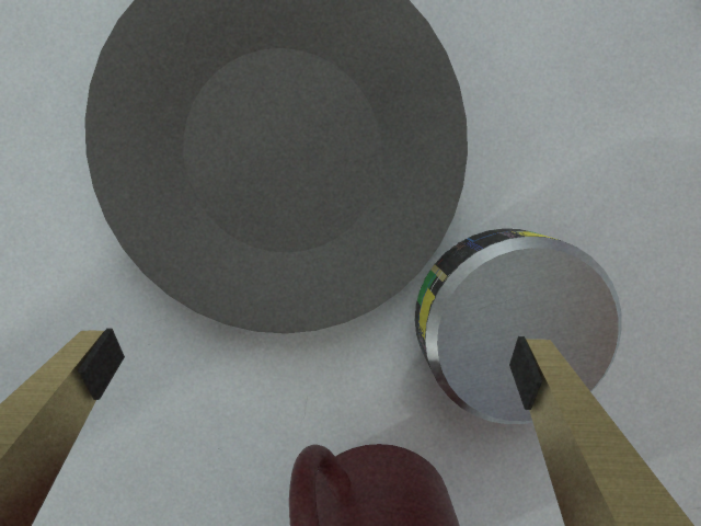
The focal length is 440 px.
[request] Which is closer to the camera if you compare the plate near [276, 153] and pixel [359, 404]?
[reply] The plate near [276, 153]
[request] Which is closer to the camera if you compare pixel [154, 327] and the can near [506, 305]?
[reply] The can near [506, 305]
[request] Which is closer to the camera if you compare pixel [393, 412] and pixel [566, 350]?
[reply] Pixel [566, 350]
